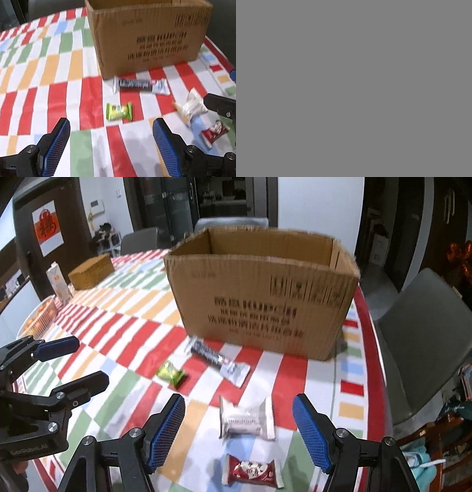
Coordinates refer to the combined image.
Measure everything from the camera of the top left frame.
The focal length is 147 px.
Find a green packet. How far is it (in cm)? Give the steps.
Pixel: (119, 111)
Opposite edges: (106, 112), (132, 111)
Size in the image = √((132 - 106)² + (112 - 111)²) = 26 px
Real size ≈ 4.4 cm
Distance from the camera = focal length × real size / size in the image = 147 × 4.4 / 26 = 24.9 cm
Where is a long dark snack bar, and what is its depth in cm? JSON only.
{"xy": [142, 85], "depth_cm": 26.3}
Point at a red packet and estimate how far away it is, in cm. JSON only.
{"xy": [214, 132], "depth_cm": 18.2}
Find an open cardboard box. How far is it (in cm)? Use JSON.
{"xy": [149, 32], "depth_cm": 22.4}
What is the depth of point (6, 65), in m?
0.38
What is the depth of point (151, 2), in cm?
32.1
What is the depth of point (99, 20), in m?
0.19
